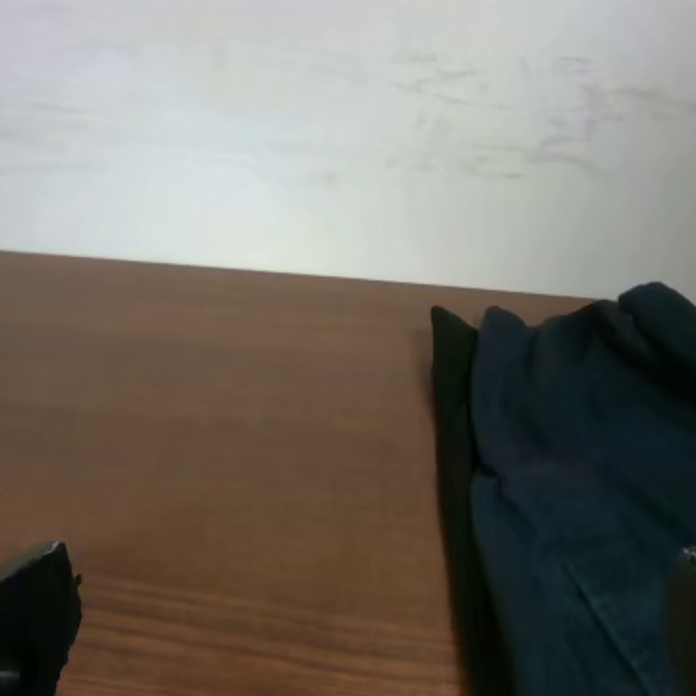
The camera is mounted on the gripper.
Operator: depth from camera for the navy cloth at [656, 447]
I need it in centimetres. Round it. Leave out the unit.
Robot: 39
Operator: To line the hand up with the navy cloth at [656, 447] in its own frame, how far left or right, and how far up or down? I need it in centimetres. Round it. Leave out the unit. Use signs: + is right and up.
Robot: (18, -15)
